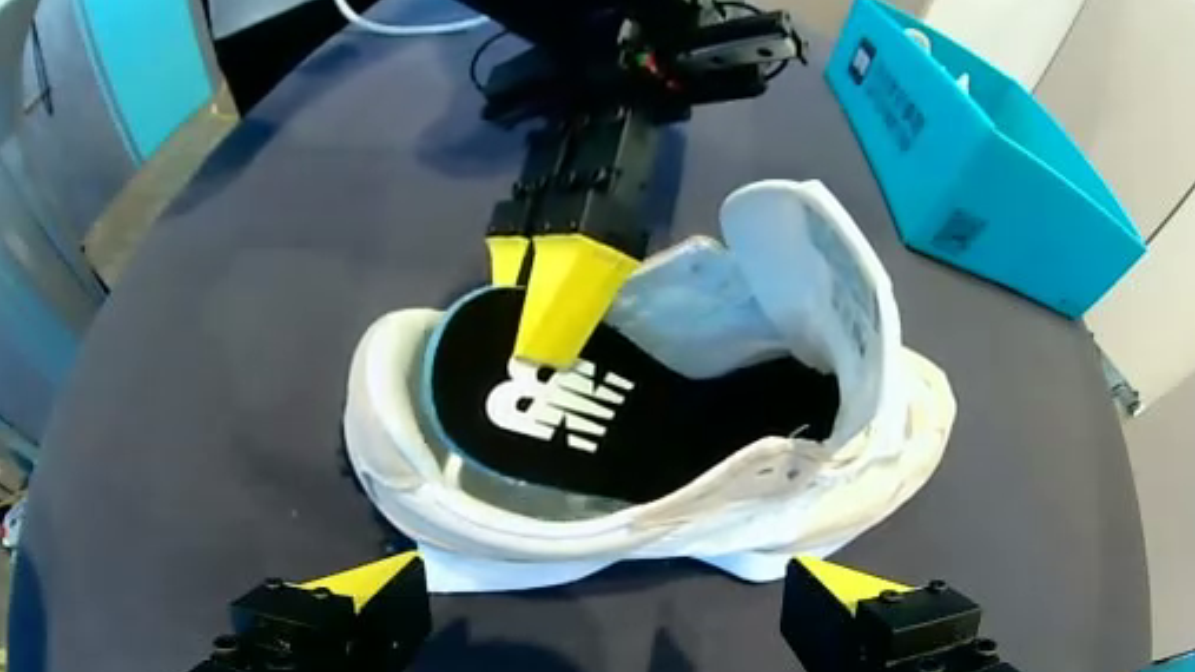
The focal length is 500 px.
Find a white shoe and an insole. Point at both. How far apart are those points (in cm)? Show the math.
White shoe: pixel (797, 284), depth: about 14.1 cm
Insole: pixel (618, 427), depth: about 17.0 cm
Gap across the image: about 7.0 cm
Depth gap = 17.0 - 14.1 = 2.9 cm
Straight-line distance = sqrt(gap across the image^2 + depth gap^2) = sqrt(7.0^2 + 2.9^2) = 7.6 cm
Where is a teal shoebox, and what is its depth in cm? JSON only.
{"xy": [995, 196], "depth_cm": 29.4}
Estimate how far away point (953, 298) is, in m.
0.347
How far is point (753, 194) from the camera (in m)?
0.126
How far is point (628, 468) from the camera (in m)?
0.169
